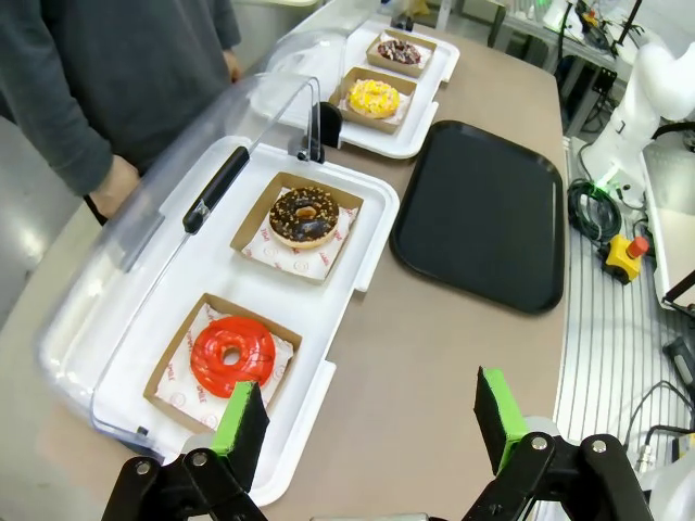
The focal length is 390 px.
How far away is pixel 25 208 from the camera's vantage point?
148.6 centimetres

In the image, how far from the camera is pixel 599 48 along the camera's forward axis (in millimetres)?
1184

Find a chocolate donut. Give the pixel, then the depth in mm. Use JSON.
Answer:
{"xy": [304, 214], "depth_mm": 515}

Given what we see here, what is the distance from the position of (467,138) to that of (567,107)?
174.6 centimetres

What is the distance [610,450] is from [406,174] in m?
0.571

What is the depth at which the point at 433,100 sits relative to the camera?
728 millimetres

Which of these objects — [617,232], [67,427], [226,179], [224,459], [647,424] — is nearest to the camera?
[224,459]

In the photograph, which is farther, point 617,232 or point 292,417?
point 617,232

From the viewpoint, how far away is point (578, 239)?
77.0 centimetres

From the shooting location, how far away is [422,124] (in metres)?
0.647

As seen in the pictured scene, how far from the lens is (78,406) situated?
24.0cm

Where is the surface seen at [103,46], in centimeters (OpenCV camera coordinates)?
(-33.6, -30.4, 40.9)

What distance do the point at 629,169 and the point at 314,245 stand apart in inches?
32.48

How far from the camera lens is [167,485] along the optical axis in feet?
0.282

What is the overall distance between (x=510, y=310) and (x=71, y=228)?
1.818m

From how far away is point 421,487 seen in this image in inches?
14.96

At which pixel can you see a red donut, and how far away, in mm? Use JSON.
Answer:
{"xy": [232, 355], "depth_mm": 422}

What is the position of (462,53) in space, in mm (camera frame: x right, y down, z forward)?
(286, -529, 854)

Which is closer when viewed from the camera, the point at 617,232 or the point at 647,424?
the point at 647,424
